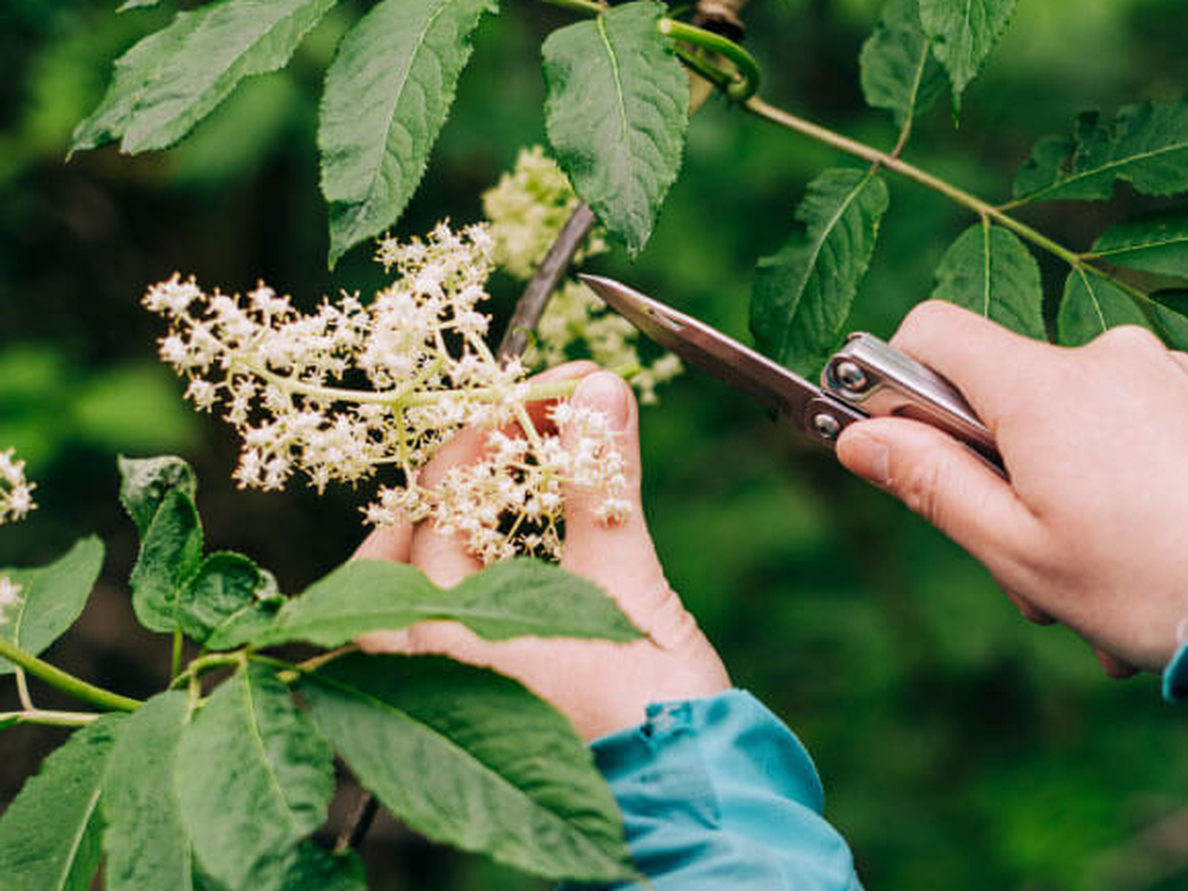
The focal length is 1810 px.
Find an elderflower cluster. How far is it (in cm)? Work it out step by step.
Location: (390, 395)
Opposite edges: (144, 300), (624, 487)
Size in the image = √((624 - 144)² + (487 - 300)²) = 515 px
Real size ≈ 15.1 cm
Depth = focal length × real size / size in the image = 1810 × 15.1 / 515 = 53.1 cm
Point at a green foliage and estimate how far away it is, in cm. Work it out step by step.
Location: (472, 762)
Opposite edges: (310, 672), (626, 855)
Size in the image = √((626 - 310)² + (855 - 672)²) = 365 px
Real size ≈ 8.9 cm
Depth = focal length × real size / size in the image = 1810 × 8.9 / 365 = 44.1 cm
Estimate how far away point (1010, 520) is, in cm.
55.7
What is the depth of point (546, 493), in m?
0.53
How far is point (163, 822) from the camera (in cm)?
44.4
